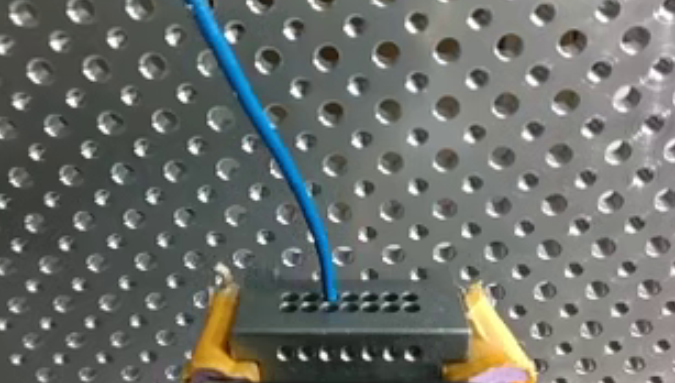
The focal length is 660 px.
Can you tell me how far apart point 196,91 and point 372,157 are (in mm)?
67

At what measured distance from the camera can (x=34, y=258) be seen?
272 mm

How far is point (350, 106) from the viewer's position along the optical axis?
234mm

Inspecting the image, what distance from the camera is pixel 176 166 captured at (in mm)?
253

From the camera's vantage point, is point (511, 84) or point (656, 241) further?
point (656, 241)

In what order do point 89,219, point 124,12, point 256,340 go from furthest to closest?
point 89,219, point 124,12, point 256,340

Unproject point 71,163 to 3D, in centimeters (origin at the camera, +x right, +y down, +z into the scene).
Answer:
(-10.0, -1.0, 25.1)

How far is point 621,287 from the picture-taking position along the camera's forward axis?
26.3cm

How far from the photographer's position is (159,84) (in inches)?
9.20

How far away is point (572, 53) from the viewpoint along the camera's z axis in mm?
222

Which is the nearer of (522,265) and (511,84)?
(511,84)

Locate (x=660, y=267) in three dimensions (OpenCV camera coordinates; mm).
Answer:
(126, 30, 258)

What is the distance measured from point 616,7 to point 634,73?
2.3 cm

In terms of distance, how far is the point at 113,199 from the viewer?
0.843 ft

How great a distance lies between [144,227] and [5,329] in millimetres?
89

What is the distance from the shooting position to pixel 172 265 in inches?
10.62

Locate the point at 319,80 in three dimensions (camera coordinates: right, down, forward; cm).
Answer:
(-0.6, -3.8, 23.0)

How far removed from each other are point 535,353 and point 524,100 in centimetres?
11.5

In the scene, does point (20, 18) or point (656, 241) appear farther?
point (656, 241)

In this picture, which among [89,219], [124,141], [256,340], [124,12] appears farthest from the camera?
[89,219]

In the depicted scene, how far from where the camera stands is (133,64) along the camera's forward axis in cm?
23.1

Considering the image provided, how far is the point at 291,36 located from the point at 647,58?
0.388 ft

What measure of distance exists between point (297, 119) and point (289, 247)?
5.5 cm
